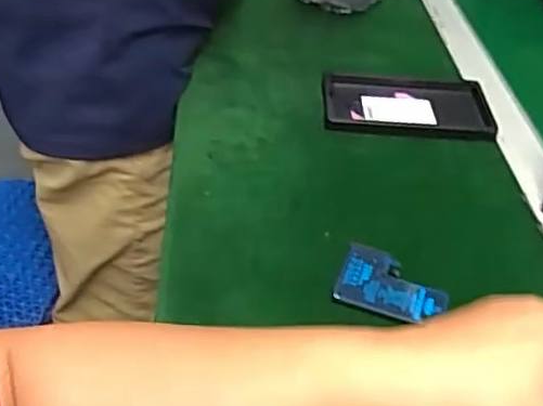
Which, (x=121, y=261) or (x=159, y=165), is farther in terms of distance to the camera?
(x=121, y=261)

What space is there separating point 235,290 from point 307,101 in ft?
0.859

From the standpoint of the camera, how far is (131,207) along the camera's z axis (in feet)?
2.299

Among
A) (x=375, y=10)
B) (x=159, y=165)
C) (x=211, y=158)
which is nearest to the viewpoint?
(x=211, y=158)

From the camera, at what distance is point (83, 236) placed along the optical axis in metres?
0.720

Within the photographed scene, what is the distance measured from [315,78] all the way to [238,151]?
0.506 ft

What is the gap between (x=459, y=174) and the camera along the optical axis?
0.578m

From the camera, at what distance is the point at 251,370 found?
31.8 centimetres

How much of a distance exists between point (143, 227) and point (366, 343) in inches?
17.66

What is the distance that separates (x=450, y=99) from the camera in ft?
2.211

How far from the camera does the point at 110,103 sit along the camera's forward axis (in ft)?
2.038

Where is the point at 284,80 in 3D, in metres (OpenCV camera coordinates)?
(0.013, -0.126, 0.676)

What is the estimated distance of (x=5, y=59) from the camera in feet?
2.067

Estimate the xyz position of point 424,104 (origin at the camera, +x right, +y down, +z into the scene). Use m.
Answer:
(0.153, -0.099, 0.658)

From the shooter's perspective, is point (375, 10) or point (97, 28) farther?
point (375, 10)

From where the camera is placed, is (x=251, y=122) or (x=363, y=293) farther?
(x=251, y=122)

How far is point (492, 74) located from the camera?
0.709 metres

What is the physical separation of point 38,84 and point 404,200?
0.361 metres

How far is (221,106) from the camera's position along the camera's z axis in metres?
0.635

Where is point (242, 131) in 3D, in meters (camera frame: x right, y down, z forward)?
(-0.027, -0.066, 0.603)

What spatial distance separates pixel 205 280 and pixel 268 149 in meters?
0.172

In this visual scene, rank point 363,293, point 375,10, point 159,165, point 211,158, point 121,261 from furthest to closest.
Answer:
point 375,10, point 121,261, point 159,165, point 211,158, point 363,293
